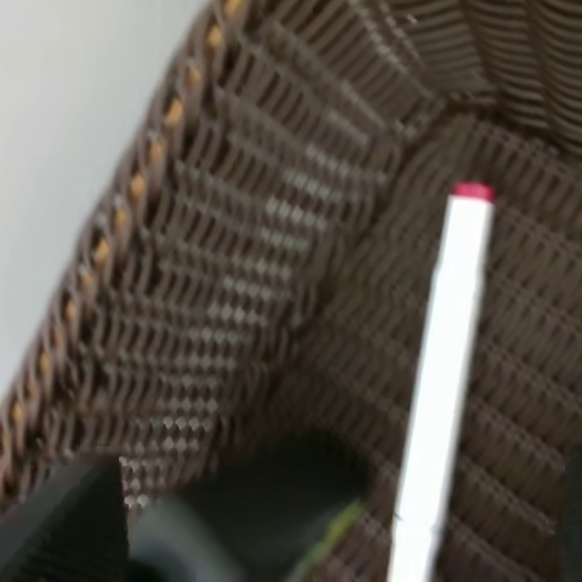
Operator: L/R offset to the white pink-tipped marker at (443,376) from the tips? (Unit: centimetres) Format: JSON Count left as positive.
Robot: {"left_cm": -4.0}
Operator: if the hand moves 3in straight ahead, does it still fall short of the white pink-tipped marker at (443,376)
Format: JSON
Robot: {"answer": true}
